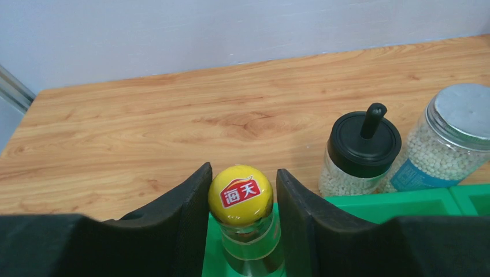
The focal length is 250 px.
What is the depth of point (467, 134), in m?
0.173
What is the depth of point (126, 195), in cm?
34.6
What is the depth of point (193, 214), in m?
0.080
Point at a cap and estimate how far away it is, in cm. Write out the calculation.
Location: (364, 141)
Endpoints: (332, 160), (395, 128)
Size in the image = sqrt((395 - 332)^2 + (160 - 128)^2) = 71 px
Physical size: about 6.5 cm
Distance = focal length * physical size / size in the image = 250 * 6.5 / 71 = 22.9 cm
